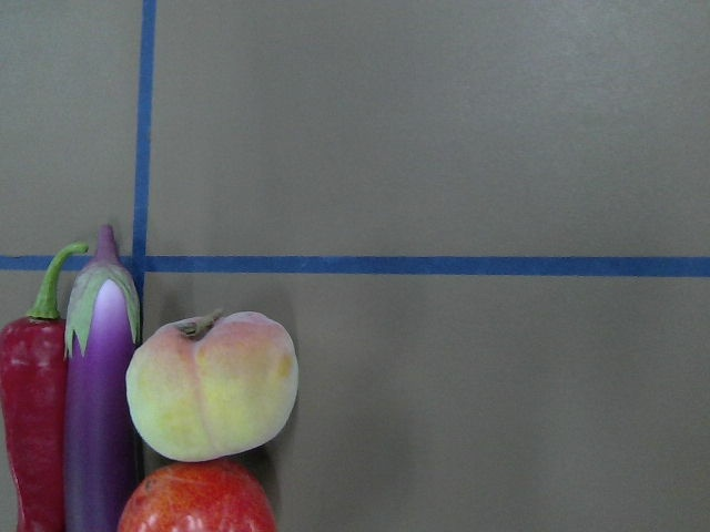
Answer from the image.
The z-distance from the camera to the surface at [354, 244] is 0.292 m.
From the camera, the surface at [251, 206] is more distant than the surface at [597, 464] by 0.053 m.
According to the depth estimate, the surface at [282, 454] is 0.291 m from the camera.
